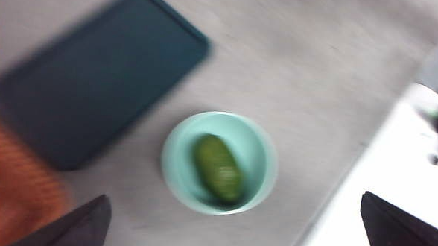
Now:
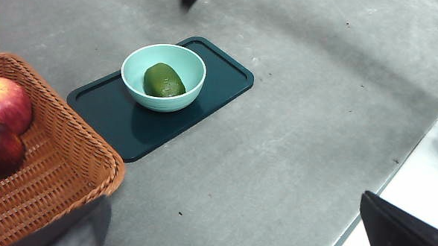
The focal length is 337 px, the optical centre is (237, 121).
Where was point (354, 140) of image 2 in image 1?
[322, 122]
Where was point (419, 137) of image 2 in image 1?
[389, 113]
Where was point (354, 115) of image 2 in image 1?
[324, 91]
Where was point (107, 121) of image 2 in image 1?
[42, 119]
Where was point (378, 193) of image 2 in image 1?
[343, 184]
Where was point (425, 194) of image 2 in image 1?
[389, 181]
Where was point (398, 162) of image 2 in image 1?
[365, 145]
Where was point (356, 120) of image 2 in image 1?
[326, 96]
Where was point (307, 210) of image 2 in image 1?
[270, 211]
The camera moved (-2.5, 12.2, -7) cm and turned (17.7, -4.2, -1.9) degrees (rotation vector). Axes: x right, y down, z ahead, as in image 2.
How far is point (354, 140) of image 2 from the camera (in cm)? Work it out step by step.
In image 1: (322, 122)
Lens distortion: small
Corrected for the turn = (322, 122) rotated by (-17.7, 4.2, 1.9) degrees = (352, 235)
Disparity in y = 235 - 140 = 95 px
Pixels from centre = 235 - 121 = 114 px
Depth = (focal length · move down - pixels from centre · move ahead) / disparity = (337 · 12.2 - 114 · (-7)) / 95 = (4111.4 - (-798)) / 95 = 4909.4 / 95 = 51.7 cm
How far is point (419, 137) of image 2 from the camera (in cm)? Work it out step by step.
In image 1: (389, 113)
Lens distortion: small
Corrected for the turn = (389, 113) rotated by (-17.7, 4.2, 1.9) degrees = (426, 228)
Disparity in y = 228 - 137 = 91 px
Pixels from centre = 228 - 121 = 107 px
Depth = (focal length · move down - pixels from centre · move ahead) / disparity = (337 · 12.2 - 107 · (-7)) / 91 = (4111.4 - (-749)) / 91 = 4860.4 / 91 = 53.4 cm
